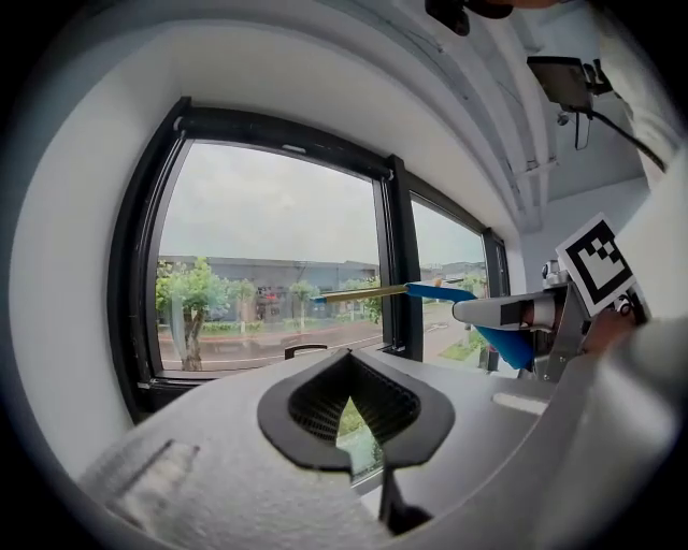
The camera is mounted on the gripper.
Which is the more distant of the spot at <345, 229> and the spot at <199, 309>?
The spot at <345, 229>.
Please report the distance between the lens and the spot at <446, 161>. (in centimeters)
Around 66.2 centimeters.
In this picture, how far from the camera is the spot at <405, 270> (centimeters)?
Around 60.1 centimeters.
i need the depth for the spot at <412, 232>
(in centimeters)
Around 63.3 centimeters.
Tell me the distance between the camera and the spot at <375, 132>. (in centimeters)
Around 54.0 centimeters.
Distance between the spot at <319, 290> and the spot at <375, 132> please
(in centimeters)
Around 67.6 centimeters.
